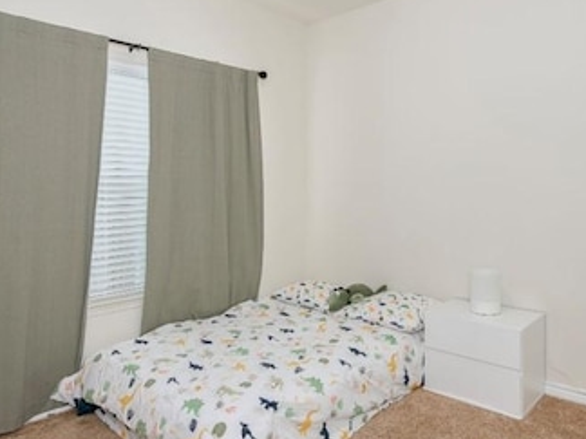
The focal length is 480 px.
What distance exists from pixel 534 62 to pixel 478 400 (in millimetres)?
1807

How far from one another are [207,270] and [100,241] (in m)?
0.66

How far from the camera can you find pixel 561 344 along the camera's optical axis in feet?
8.20

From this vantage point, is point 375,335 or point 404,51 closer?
point 375,335

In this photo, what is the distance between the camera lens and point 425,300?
2894 mm

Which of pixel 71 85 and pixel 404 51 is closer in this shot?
pixel 71 85

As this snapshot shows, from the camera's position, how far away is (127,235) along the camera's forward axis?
2.83 metres

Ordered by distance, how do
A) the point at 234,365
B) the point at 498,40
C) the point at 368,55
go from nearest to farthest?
the point at 234,365 → the point at 498,40 → the point at 368,55

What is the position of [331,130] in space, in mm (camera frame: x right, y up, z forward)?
(305, 676, 3588)

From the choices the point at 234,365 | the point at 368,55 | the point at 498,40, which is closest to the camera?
the point at 234,365

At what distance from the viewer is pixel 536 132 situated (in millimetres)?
2525

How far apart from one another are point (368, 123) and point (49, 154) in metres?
1.97

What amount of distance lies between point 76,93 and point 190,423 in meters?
1.69

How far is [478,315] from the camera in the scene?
8.23 ft

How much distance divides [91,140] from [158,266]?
2.60 ft

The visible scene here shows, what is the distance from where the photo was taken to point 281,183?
11.7ft

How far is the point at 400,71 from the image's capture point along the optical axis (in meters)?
3.13

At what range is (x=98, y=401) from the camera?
2.33 metres

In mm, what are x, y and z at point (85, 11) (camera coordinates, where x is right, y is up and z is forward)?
(-1086, 1111, 2586)

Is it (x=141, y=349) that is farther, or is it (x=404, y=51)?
(x=404, y=51)

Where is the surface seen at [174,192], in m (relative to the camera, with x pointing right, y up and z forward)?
(-0.69, 0.17, 2.93)

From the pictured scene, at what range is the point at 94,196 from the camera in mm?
2613

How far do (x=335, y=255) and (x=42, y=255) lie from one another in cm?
192
